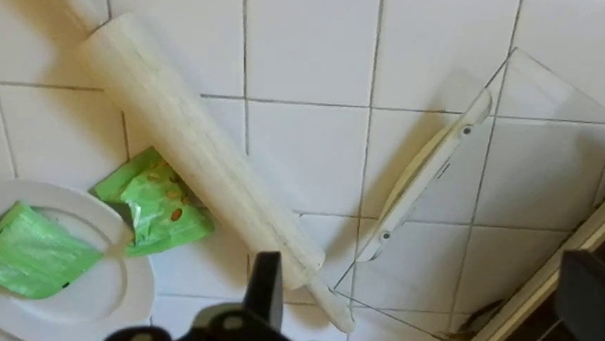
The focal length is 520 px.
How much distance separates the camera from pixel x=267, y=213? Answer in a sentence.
In this image, the depth of pixel x=267, y=213 is roughly 46.1 centimeters.
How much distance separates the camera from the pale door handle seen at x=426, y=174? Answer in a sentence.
In this image, the depth of the pale door handle seen at x=426, y=174 is roughly 45.0 centimeters.
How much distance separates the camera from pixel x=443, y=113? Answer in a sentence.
In this image, the depth of pixel x=443, y=113 is roughly 46.3 centimeters.
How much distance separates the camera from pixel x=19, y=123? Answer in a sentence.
In this image, the depth of pixel x=19, y=123 is roughly 49.6 centimeters.
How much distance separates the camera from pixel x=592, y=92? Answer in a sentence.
In this image, the depth of pixel x=592, y=92 is roughly 44.6 centimeters.
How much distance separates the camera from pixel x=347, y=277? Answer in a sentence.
In this image, the depth of pixel x=347, y=277 is roughly 54.8 centimeters.
